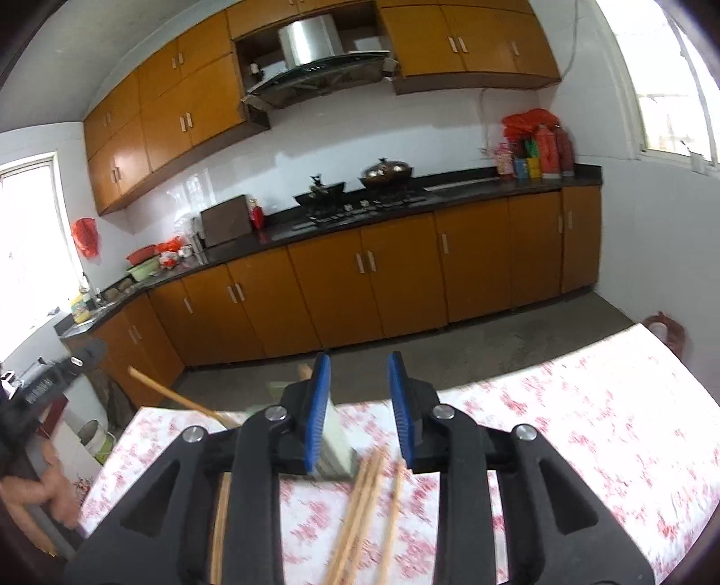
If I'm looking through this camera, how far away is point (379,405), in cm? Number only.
42.7

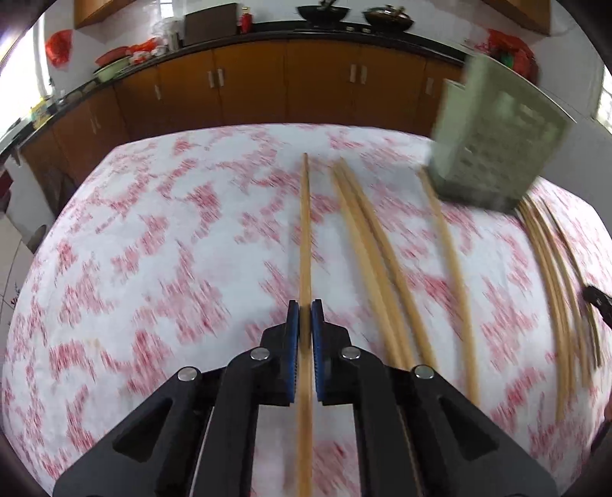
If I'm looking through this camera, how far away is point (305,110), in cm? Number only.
114.0

